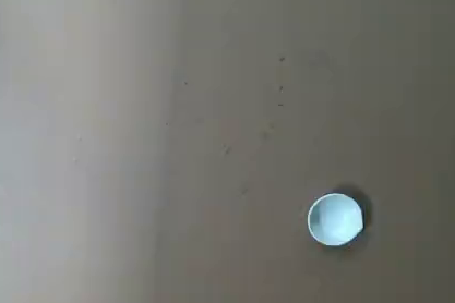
Question: how wide would u say the crucible is
Give it in cm.
Answer: 6.9

